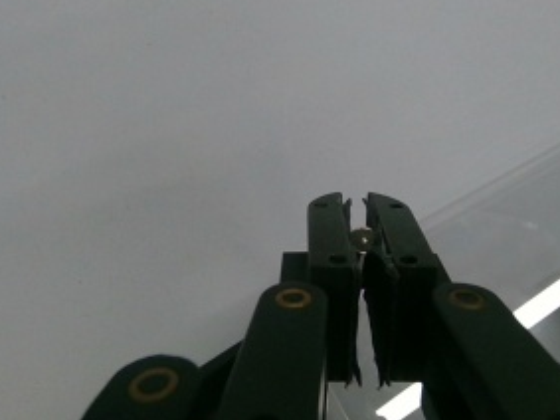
Question: Does the point at <149, 193> appear deeper in the image than the point at <529, 24>?
1) Yes
2) No
Answer: 2

Question: From where the camera stands, is the point at <50, 250> or the point at <26, 22> closer?
1) the point at <26, 22>
2) the point at <50, 250>
Answer: 2

Question: How far is the point at <82, 397> from where the picture was taken?
1) 26.1 cm
2) 13.3 cm
3) 51.4 cm
Answer: 2

Question: the depth at the point at <343, 288>?
1) 13.7 cm
2) 4.5 cm
3) 7.9 cm
Answer: 3

Question: Measure how far the point at <50, 250> and the point at <248, 254> are from each other.
1) 6.4 cm
2) 12.1 cm
Answer: 1

Question: Depth of the point at <248, 254> from the viewer?
1) 14.8 cm
2) 6.9 cm
Answer: 1

Question: How far apart are the point at <343, 288> and the point at <82, 397> in real space, point to point?
1) 14.7 cm
2) 4.4 cm
3) 6.6 cm
4) 9.8 cm
Answer: 4

